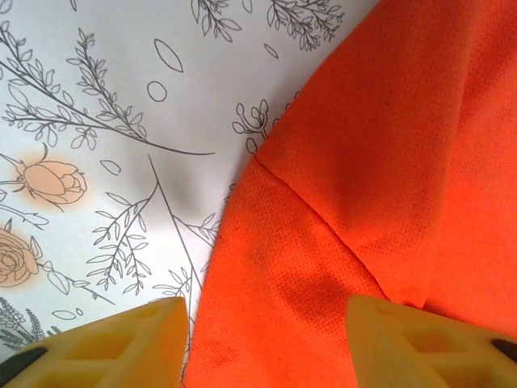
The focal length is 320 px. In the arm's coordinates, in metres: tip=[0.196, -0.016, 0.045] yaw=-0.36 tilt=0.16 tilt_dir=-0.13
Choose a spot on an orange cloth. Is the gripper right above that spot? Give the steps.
Orange cloth: at (377, 191)
Spot straight below the gripper: (254, 252)
Gap right in the picture ≈ 0.045 m
Gap up in the picture ≈ 0.023 m
Picture right, in the arm's axes = (cos(yaw), sin(yaw)) = (cos(-0.36), sin(-0.36)) = (0.936, -0.352)
Picture up, in the arm's axes = (-sin(yaw), cos(yaw)) = (0.352, 0.936)
Move = gap right * picture right + gap up * picture up = 0.045 * (0.936, -0.352) + 0.023 * (0.352, 0.936) = (0.050, 0.006) m
New position = tip + move = (0.196, -0.016) + (0.050, 0.006) = (0.246, -0.010) m
Distance to move = sqrt(0.050^2 + 0.006^2) = 0.050 m
Lined up (within 0.02 m)? 0.050 >= 0.02, so no
